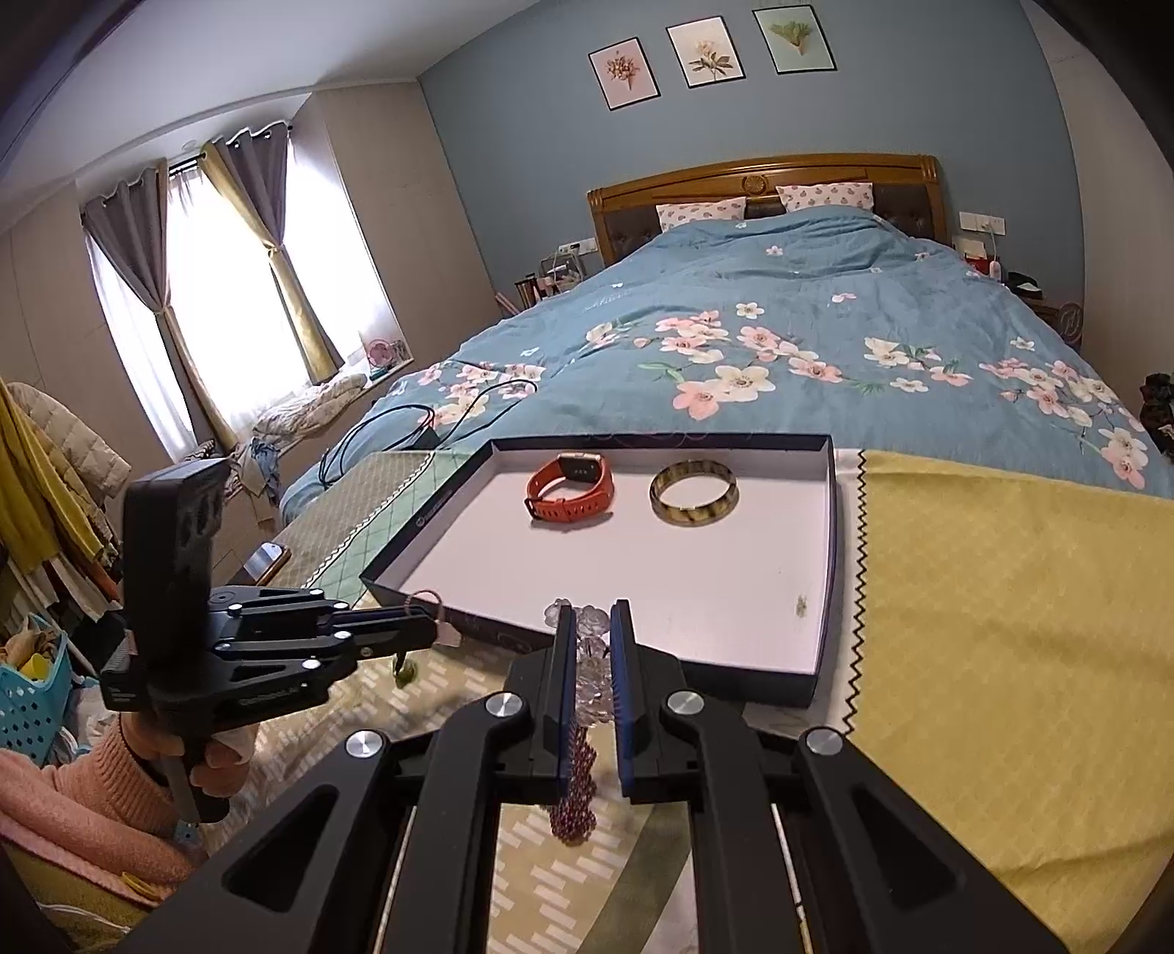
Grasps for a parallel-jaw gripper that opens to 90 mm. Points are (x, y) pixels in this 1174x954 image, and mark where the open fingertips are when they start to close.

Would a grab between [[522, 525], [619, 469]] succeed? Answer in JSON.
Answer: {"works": true}

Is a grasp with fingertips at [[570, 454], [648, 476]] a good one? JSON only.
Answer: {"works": false, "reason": "slips"}

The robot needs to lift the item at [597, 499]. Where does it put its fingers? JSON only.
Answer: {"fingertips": [[517, 515], [624, 475]]}

